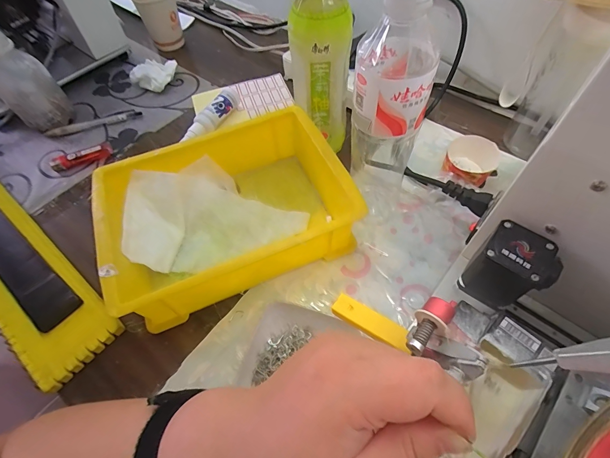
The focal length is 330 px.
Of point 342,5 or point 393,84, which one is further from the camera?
point 342,5

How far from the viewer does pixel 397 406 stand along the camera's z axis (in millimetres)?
128

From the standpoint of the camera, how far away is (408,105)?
0.253 metres

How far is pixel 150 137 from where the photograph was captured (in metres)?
0.497

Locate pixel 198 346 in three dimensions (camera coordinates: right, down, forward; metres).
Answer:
(-0.104, 0.114, 0.322)

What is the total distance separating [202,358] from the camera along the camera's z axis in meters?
0.318

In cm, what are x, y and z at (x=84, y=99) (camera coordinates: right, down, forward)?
(-36.1, -21.3, 54.2)

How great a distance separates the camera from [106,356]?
319 mm

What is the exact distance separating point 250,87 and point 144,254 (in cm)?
33.0

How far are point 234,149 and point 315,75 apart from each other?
13.1cm

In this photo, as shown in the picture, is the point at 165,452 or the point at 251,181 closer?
the point at 165,452

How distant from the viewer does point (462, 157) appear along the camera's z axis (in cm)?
40.9

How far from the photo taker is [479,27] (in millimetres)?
416

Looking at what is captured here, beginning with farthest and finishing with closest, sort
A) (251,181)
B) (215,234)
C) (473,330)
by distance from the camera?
(251,181)
(215,234)
(473,330)

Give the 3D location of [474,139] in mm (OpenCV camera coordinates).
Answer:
(204, -108, 398)

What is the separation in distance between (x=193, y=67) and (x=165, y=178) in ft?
1.026

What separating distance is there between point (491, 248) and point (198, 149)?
31.3 centimetres

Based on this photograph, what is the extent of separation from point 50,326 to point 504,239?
1.356 ft

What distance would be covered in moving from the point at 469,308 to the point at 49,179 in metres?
0.513

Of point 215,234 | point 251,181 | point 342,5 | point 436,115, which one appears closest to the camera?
point 342,5

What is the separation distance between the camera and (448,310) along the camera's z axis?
0.180 meters

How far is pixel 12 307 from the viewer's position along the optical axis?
13.24 inches

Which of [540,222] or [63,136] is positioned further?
[63,136]
